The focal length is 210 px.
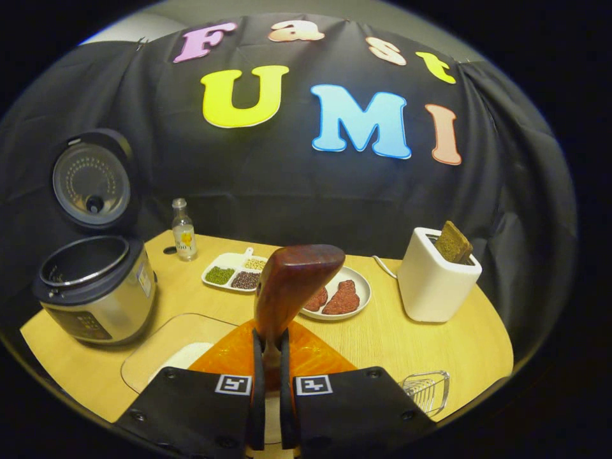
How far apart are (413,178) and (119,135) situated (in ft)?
2.821

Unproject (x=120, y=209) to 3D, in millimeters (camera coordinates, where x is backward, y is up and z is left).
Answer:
(-270, 47, 347)

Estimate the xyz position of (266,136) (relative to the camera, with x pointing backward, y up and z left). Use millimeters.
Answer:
(-645, 371, 125)

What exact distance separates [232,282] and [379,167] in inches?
25.10

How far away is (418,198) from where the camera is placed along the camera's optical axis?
2.309ft

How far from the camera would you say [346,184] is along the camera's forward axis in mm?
711

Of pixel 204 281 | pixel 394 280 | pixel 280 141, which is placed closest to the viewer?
pixel 204 281

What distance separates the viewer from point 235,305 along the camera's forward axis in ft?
1.260

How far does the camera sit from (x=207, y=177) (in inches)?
26.75

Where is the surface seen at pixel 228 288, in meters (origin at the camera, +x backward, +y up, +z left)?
(-0.419, -0.151, 0.170)

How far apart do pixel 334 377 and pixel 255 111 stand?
783 millimetres

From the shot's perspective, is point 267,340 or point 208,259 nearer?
point 267,340

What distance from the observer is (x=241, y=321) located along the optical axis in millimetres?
339

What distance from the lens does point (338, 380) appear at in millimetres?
62

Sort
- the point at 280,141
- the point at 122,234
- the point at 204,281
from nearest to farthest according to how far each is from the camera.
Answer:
1. the point at 122,234
2. the point at 204,281
3. the point at 280,141

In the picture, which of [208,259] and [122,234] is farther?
[208,259]

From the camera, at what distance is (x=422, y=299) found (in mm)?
345

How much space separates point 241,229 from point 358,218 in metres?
0.451

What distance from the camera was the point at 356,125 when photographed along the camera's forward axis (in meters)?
0.632

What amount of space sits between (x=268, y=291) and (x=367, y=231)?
727 millimetres

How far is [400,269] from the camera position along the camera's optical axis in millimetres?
520

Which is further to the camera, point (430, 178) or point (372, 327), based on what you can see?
point (430, 178)

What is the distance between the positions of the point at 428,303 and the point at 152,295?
0.543 meters
